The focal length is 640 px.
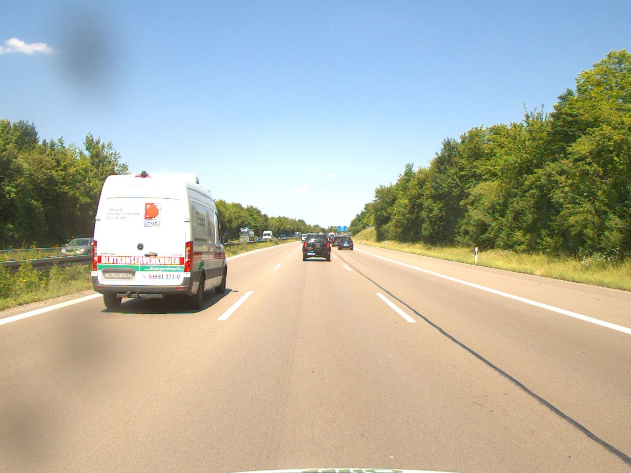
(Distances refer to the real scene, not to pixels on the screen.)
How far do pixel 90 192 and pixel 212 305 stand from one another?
69981 mm

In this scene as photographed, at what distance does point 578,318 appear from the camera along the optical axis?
12522 millimetres

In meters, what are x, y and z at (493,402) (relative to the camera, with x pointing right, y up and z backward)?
(1.68, -1.49, -5.98)

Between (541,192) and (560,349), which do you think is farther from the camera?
(541,192)

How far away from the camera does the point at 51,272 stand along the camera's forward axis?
18072 millimetres

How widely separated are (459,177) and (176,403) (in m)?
56.6

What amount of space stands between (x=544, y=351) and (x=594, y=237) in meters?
23.7

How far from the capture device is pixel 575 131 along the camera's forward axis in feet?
115

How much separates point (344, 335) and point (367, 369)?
253 centimetres

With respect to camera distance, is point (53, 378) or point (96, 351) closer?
point (53, 378)

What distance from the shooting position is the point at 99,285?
34.9ft

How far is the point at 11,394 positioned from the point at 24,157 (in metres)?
71.7

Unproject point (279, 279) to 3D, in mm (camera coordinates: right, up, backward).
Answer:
(-1301, -1449, -22642)

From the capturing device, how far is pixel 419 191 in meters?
76.8

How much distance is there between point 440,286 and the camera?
792 inches

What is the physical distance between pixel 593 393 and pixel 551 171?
104 feet

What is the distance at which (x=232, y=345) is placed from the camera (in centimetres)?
895

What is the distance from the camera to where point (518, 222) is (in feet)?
140

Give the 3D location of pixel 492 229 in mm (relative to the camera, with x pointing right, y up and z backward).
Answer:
(13348, 530, -47910)

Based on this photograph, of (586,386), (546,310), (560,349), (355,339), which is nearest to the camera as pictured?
(586,386)

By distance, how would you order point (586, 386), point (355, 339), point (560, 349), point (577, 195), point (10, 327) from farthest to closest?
point (577, 195), point (10, 327), point (355, 339), point (560, 349), point (586, 386)

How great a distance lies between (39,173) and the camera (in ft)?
218

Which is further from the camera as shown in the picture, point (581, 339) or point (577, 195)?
point (577, 195)
